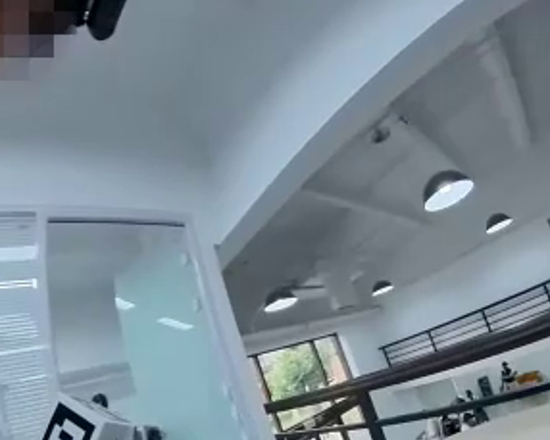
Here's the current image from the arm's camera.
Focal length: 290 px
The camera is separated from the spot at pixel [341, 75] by 138 cm.
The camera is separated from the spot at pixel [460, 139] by 424 cm.
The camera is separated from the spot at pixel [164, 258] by 189 cm.
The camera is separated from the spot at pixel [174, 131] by 251 cm.
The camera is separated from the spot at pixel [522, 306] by 444 cm.
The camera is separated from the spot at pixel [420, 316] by 610 cm.
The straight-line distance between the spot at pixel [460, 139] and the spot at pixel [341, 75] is 396 cm.
